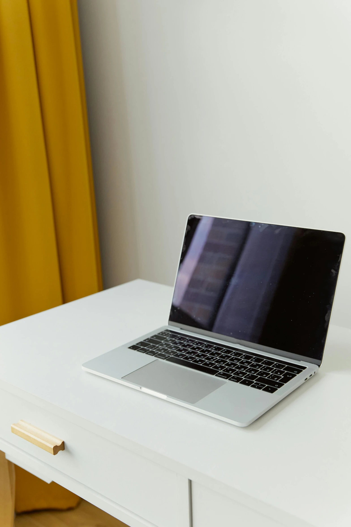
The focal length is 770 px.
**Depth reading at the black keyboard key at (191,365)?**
3.9 ft.

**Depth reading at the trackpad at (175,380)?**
3.8 ft.

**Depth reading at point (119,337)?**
4.4 ft.

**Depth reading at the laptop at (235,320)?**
4.2 ft.

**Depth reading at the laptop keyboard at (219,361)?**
4.0 ft.

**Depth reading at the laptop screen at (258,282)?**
4.1 ft.

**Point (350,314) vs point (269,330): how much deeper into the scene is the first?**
1.3 ft.

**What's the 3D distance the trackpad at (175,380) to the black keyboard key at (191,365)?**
0.2 ft.

